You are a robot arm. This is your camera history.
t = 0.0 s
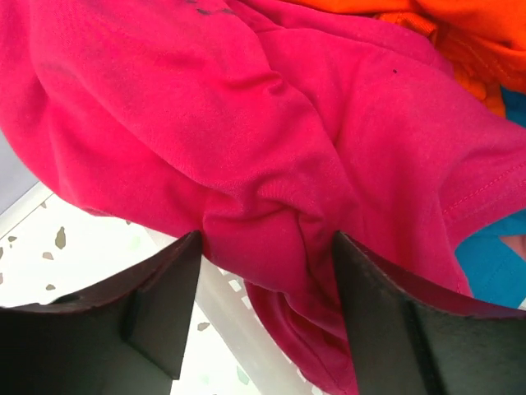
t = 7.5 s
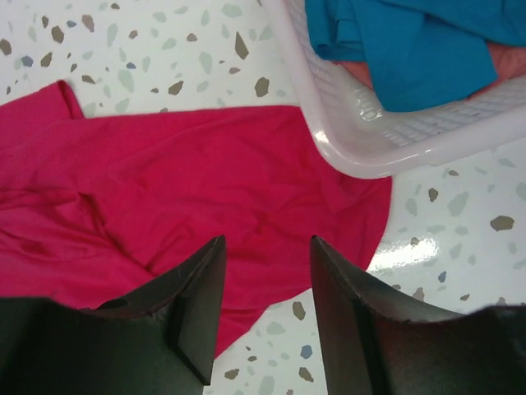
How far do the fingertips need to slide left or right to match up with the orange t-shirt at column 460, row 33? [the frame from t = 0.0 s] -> 106 mm to the right
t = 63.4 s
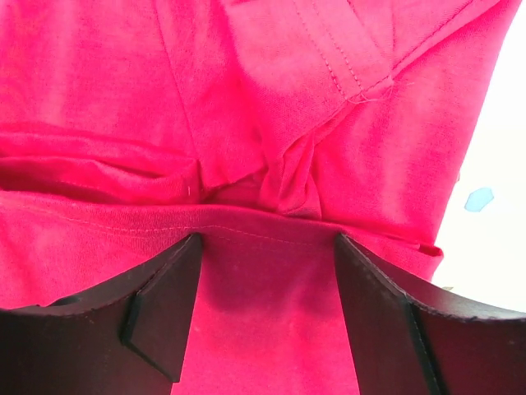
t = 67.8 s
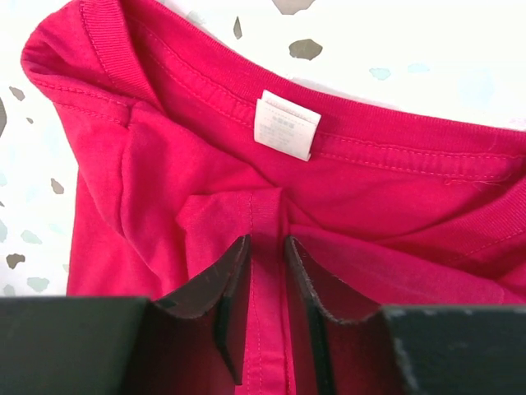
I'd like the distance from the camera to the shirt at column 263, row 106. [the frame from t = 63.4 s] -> Around 126 mm
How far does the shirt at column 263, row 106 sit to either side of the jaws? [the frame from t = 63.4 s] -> 1 mm to the left
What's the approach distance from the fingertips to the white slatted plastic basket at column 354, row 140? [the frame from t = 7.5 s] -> Around 101 mm
